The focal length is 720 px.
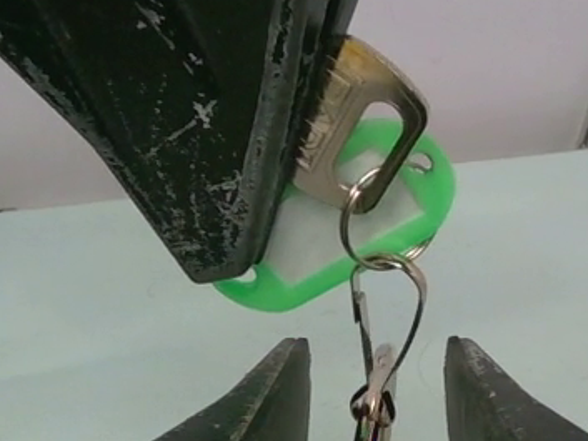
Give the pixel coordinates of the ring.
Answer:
(418, 308)

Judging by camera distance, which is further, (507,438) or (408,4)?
(408,4)

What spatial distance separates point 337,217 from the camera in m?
0.112

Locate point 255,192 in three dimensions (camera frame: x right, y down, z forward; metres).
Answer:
(-0.005, -0.004, 0.107)

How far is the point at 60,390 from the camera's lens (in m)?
0.438

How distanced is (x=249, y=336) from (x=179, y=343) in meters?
0.046

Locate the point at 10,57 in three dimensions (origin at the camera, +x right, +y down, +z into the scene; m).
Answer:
(-0.037, -0.021, 0.102)

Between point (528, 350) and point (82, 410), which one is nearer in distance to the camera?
point (82, 410)

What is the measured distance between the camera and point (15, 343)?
1.543 feet

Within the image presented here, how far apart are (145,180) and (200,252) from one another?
0.56 inches

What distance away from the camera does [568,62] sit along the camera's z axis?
775mm

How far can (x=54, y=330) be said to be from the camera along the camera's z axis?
48.2 centimetres

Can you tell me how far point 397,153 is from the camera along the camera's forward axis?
0.104 m

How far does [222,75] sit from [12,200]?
0.622 metres

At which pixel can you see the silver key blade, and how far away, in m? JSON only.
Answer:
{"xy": [368, 102], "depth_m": 0.103}

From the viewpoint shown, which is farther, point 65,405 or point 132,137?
point 65,405

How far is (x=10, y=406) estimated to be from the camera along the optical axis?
0.426m

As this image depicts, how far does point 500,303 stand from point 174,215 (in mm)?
455

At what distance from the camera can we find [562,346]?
49.1 cm
